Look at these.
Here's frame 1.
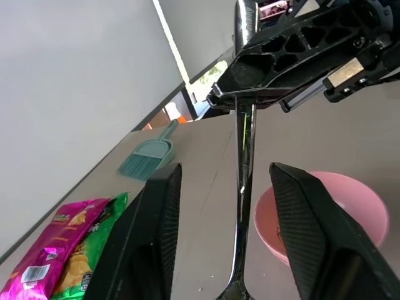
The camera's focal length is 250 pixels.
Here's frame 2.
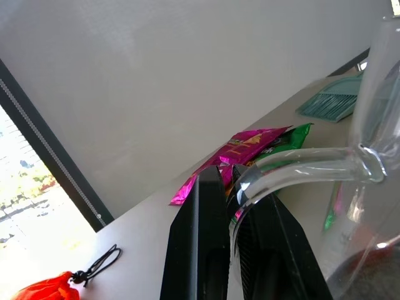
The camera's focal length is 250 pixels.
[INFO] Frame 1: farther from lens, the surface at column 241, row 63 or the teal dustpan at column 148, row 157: the teal dustpan at column 148, row 157
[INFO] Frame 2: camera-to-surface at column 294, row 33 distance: 82.6 centimeters
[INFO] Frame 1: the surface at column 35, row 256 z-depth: 38.7 centimeters
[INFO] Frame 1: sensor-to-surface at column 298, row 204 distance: 7.4 centimeters
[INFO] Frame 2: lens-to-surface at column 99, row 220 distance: 61.4 centimeters
